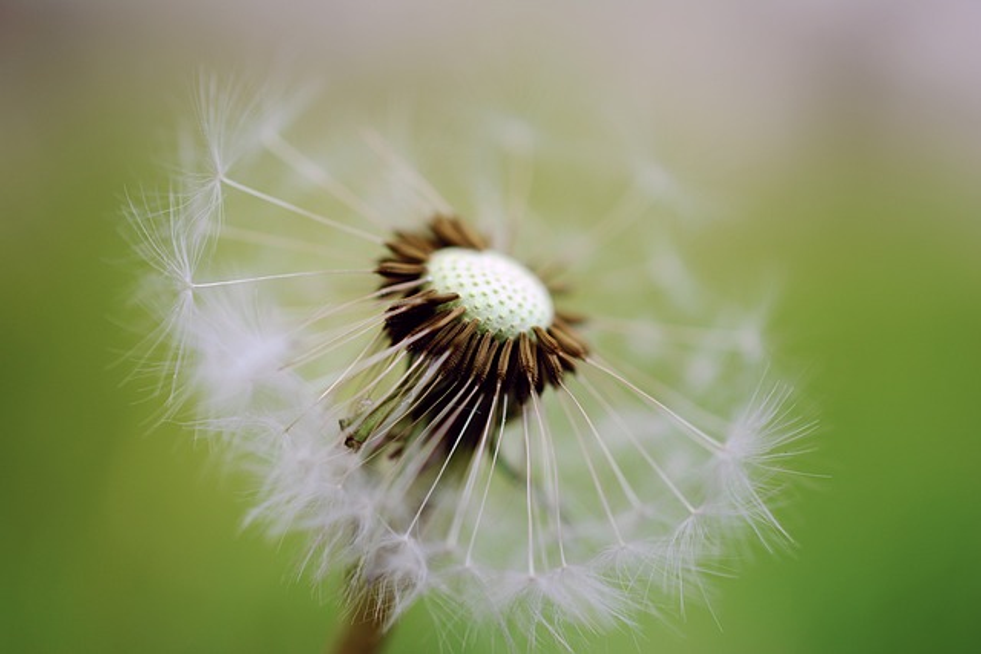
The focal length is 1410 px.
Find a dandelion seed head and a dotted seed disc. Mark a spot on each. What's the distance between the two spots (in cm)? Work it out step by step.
Dandelion seed head: pixel (462, 362), depth ≈ 8.3 cm
Dotted seed disc: pixel (492, 290), depth ≈ 8.4 cm
Difference in the image plane ≈ 0.5 cm
Depth difference = 8.4 - 8.3 = 0.1 cm
Straight-line distance = √(difference in the image plane² + depth difference²) = √(0.5² + 0.1²) = 0.5 cm
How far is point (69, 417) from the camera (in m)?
0.114
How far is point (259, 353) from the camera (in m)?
0.086
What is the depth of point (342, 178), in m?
0.111
